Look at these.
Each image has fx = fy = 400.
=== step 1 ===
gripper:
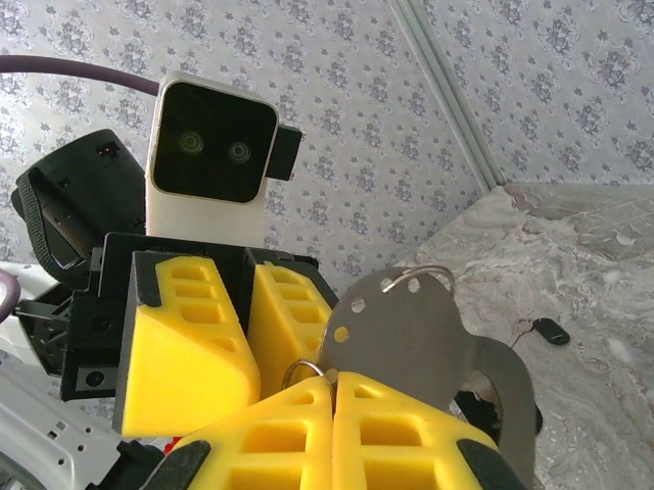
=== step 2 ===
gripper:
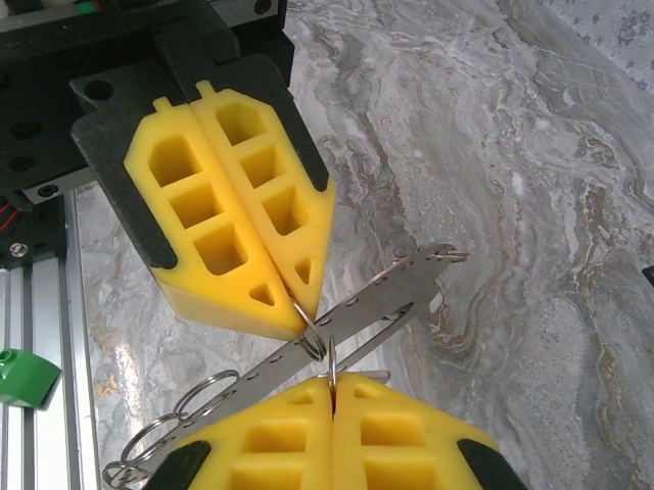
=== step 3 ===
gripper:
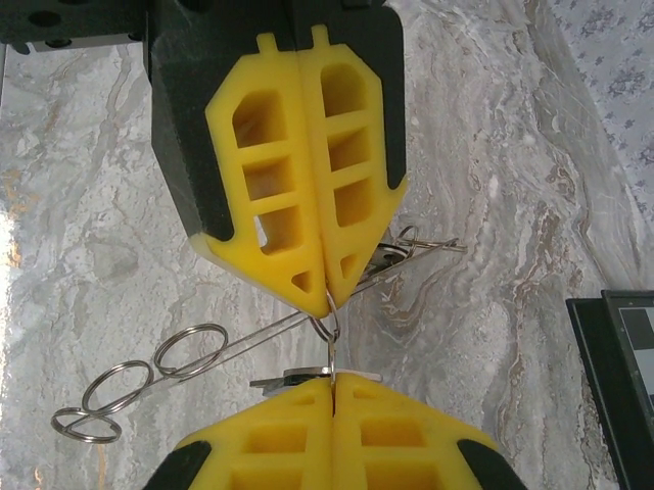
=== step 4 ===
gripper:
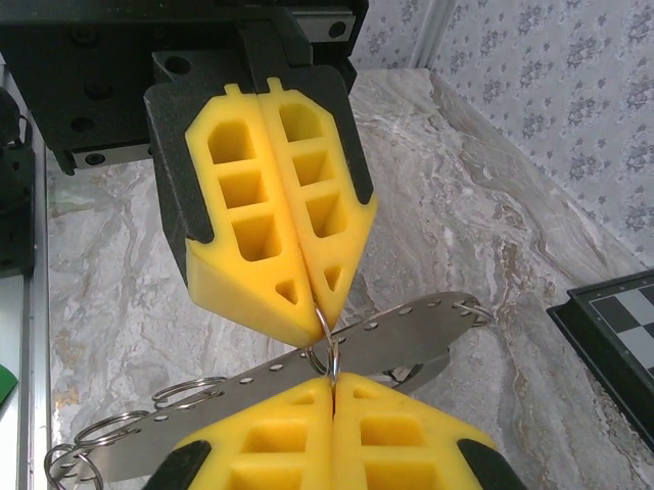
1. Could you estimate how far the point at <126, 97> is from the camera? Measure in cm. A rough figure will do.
About 11 centimetres from the camera.
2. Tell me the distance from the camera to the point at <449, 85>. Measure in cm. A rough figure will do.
Around 86 centimetres.
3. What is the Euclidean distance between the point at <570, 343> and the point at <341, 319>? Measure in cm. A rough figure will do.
approx 26 centimetres
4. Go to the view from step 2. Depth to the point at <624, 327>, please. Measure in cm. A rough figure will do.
It's about 35 centimetres away.
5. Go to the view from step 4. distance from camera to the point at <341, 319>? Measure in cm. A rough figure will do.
Somewhere near 41 centimetres.
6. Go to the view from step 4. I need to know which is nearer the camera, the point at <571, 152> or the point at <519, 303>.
The point at <519, 303> is nearer.
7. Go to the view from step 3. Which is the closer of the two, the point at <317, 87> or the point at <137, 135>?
The point at <317, 87> is closer to the camera.
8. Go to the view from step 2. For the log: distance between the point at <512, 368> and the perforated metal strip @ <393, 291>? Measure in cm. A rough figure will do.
It comes to 27 centimetres.
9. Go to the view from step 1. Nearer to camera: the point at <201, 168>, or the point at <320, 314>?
The point at <320, 314> is in front.
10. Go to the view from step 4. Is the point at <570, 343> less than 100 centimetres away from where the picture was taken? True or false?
true
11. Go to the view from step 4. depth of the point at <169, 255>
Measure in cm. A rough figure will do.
42 centimetres, roughly.
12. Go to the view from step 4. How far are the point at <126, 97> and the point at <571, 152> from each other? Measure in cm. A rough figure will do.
Best guess: 71 centimetres.
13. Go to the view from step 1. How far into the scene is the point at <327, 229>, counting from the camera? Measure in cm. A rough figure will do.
About 79 centimetres.
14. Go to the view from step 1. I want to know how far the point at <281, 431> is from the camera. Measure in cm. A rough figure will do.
The depth is 7 centimetres.
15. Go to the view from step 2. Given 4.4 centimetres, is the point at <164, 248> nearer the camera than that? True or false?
false
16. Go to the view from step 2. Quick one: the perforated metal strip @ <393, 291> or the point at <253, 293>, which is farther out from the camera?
My answer is the perforated metal strip @ <393, 291>.
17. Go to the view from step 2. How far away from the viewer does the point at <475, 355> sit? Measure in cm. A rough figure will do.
I'd estimate 34 centimetres.
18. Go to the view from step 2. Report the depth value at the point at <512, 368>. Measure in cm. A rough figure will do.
I'd say 33 centimetres.
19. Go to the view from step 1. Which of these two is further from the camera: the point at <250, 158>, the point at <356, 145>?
Farther: the point at <356, 145>
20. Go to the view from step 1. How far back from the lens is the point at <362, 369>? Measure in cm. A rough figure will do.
About 10 centimetres.
